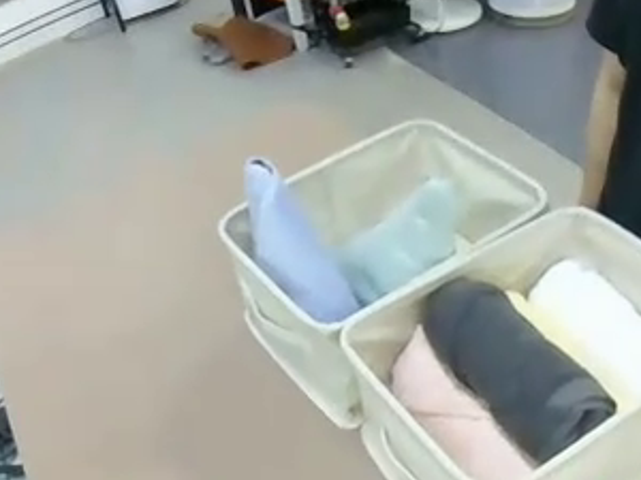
how far is it the point at (172, 50) to the point at (5, 214)
In cm, please. Just the number.
128.2
For this image, determine the depth of the point at (366, 423). In cm, please. Just the number.
67.5
What's the range from the camera to the point at (172, 50)? In cm, please. Just the number.
372.4
